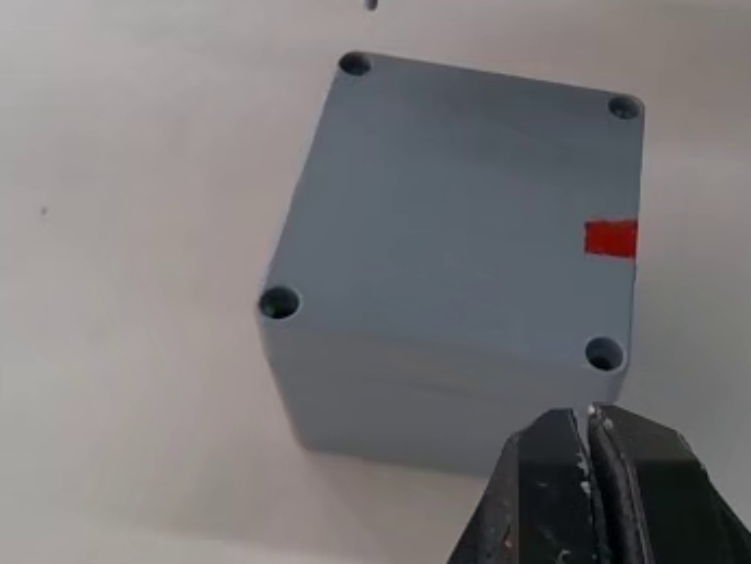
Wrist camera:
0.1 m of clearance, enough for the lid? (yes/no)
yes
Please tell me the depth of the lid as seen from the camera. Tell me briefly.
0.169 m or so.
